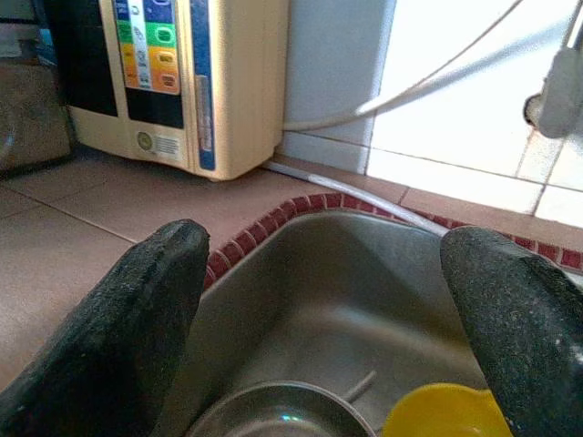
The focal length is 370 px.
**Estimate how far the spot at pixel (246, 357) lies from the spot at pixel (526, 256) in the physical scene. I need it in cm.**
31.0 centimeters.

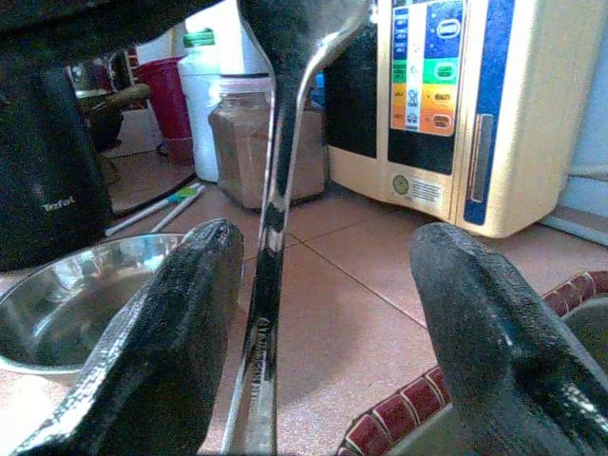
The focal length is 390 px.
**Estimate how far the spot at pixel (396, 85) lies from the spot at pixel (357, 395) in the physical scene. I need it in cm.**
25.5 centimeters.

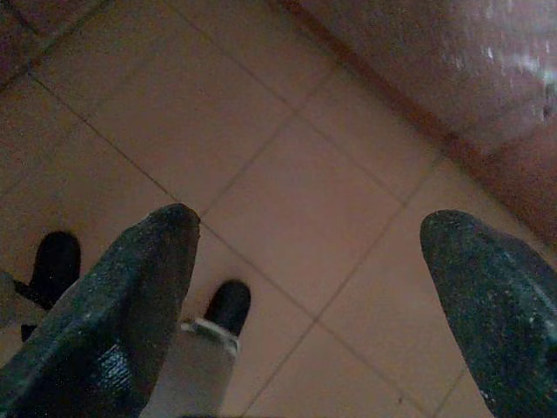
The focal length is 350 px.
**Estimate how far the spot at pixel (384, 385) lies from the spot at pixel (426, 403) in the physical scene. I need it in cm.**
9.1 centimeters.

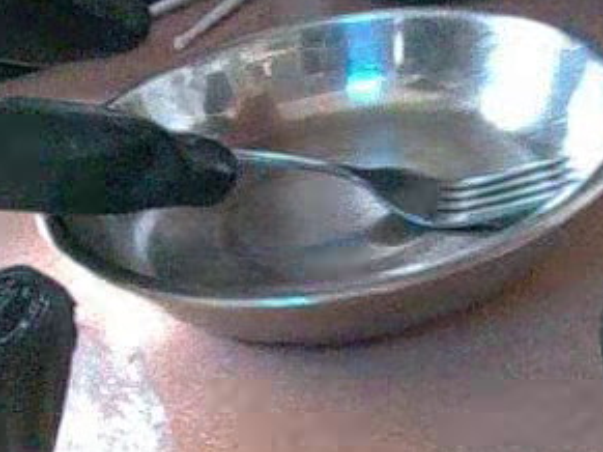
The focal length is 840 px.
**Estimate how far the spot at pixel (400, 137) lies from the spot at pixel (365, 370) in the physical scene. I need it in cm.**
10.3 centimeters.

